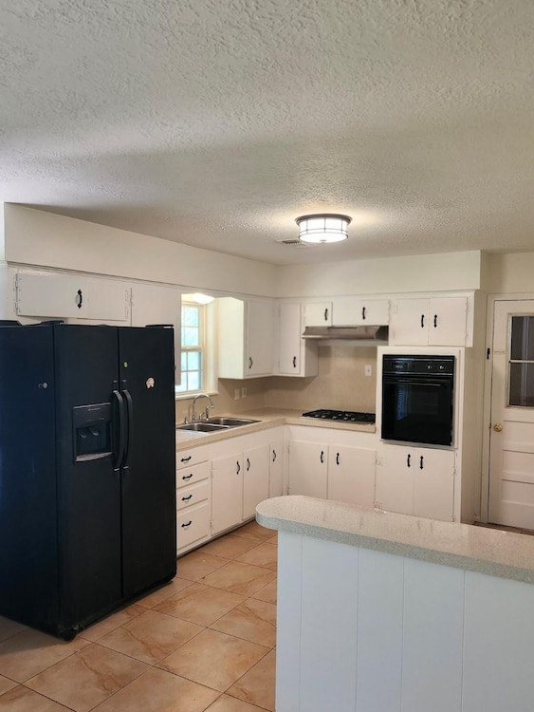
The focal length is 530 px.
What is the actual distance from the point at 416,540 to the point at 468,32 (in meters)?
1.54

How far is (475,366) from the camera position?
471 cm

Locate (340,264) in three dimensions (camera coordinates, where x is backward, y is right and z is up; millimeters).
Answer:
(-5155, 715, 893)

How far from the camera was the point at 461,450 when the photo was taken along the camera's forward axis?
4.37 m

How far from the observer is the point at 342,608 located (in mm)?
1980

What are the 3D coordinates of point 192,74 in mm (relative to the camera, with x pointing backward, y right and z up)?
(-1587, -221, 834)

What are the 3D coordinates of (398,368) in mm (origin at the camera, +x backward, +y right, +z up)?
(-4570, 1149, -112)

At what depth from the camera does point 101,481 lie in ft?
10.1

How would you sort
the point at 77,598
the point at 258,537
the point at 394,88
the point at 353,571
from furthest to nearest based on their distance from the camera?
1. the point at 258,537
2. the point at 77,598
3. the point at 353,571
4. the point at 394,88

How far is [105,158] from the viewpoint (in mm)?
2341

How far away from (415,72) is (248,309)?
12.3 feet

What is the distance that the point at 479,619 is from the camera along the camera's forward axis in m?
1.72

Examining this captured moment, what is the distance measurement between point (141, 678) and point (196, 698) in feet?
1.05

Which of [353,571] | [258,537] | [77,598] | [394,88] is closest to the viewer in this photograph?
[394,88]

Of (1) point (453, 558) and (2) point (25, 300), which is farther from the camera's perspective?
(2) point (25, 300)

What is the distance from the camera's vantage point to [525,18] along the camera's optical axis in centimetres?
127

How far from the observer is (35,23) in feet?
4.43

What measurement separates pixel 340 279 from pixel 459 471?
6.85 feet

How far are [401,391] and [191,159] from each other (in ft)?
9.56

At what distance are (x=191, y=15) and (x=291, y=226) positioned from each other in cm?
238

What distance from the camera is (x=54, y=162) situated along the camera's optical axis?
95.3 inches

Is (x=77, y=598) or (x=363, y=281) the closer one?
(x=77, y=598)

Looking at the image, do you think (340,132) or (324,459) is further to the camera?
(324,459)
